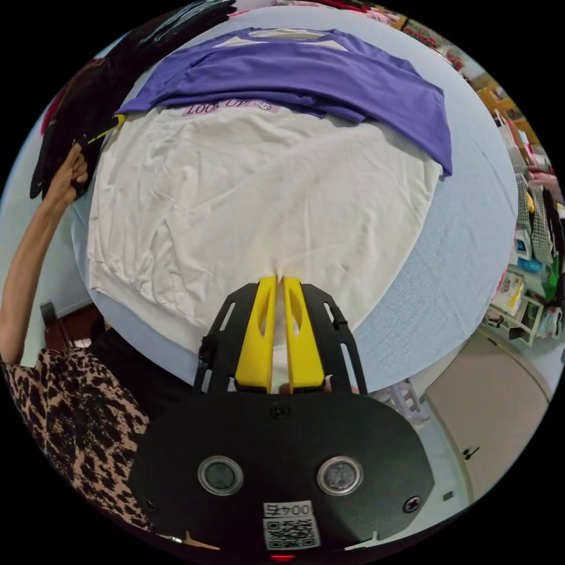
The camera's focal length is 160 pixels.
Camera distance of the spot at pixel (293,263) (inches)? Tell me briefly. Relative to the camera, the spot at pixel (293,263) sits at a depth of 7.6 in.
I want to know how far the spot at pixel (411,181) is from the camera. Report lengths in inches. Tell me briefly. The estimated depth of the spot at pixel (411,181) from the camera is 5.7 in.
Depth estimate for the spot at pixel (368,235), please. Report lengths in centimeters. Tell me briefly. The distance between the lens and the spot at pixel (368,235) is 17.4 cm.
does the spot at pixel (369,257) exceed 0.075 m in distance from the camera yes
